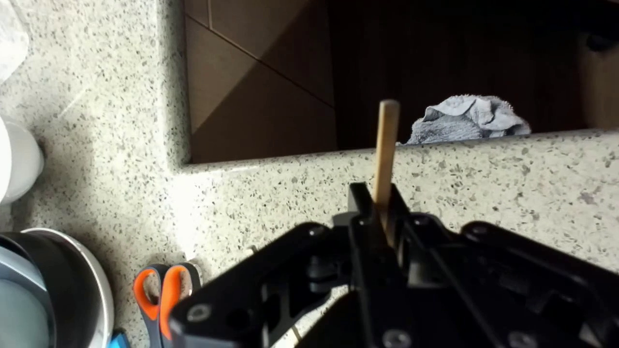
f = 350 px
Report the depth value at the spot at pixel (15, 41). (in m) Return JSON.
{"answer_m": 0.423}
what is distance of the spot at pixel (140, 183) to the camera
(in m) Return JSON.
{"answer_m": 0.365}
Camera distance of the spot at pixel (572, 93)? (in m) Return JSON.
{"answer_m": 0.958}
